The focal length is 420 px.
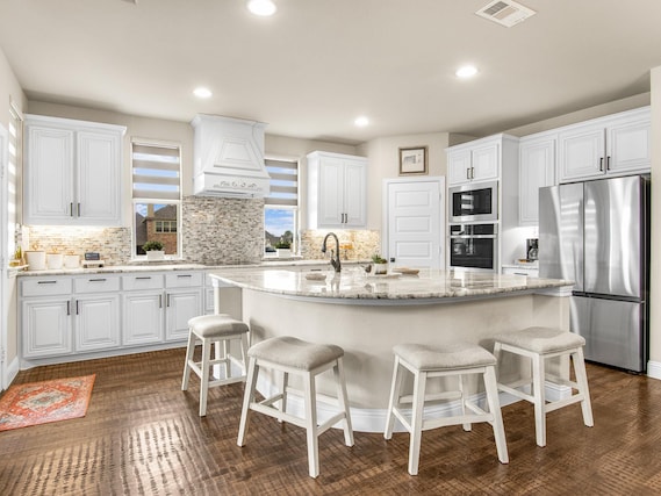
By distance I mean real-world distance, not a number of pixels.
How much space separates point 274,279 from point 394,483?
158 cm

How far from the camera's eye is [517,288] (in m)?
2.64

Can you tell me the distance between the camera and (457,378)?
2827 mm

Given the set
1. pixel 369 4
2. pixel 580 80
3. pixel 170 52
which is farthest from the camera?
pixel 580 80

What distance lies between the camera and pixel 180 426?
2726mm

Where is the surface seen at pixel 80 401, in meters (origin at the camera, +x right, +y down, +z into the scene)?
(-1.88, 1.15, 3.17)

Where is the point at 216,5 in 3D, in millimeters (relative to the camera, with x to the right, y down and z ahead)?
(-732, -1559, 2718)

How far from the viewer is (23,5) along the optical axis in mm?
2717

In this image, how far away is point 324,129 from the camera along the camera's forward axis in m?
5.82

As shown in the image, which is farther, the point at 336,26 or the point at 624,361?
the point at 624,361

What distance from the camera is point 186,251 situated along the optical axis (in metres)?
5.43

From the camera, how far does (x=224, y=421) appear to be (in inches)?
110

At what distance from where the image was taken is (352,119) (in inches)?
209

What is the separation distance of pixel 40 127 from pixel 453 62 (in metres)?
4.04

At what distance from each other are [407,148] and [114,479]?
17.3 ft

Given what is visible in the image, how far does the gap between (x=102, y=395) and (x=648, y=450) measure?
369cm

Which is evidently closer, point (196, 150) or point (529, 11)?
point (529, 11)

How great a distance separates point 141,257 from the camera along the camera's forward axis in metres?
5.21

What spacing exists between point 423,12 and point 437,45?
0.53 metres

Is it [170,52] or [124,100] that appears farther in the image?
[124,100]

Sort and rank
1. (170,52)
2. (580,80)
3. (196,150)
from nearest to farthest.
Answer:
(170,52), (580,80), (196,150)

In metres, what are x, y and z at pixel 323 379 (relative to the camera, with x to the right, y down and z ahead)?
(-0.05, 0.85, 2.76)

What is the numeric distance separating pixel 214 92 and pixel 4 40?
1706 mm
